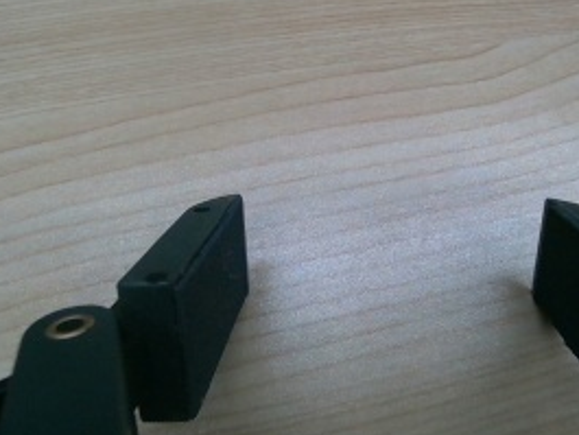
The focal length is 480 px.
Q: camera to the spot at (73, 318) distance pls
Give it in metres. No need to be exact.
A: The spot at (73, 318) sits about 0.06m away.
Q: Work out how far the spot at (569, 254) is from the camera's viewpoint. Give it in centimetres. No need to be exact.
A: Roughly 8cm from the viewpoint.
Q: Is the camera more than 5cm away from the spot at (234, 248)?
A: Yes.
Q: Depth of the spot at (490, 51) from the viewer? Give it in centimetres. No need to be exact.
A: The spot at (490, 51) sits about 14cm away.
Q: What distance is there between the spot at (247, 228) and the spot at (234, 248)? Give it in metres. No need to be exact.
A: Best guess: 0.03m.
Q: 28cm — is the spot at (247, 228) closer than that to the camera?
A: Yes.
